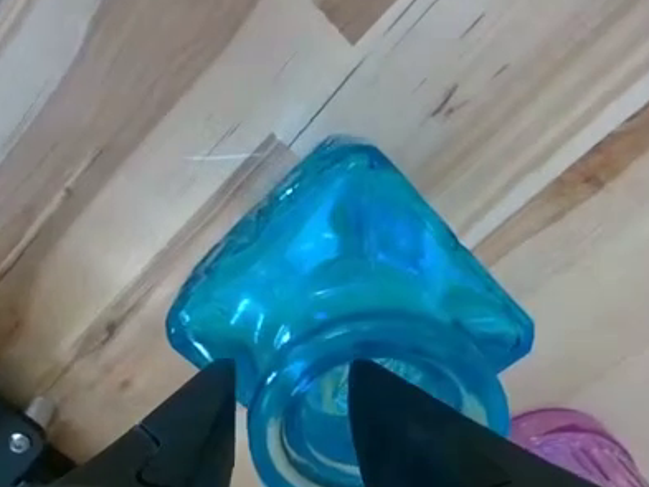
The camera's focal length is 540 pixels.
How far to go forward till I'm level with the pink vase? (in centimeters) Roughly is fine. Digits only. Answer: 10
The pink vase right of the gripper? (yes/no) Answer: yes
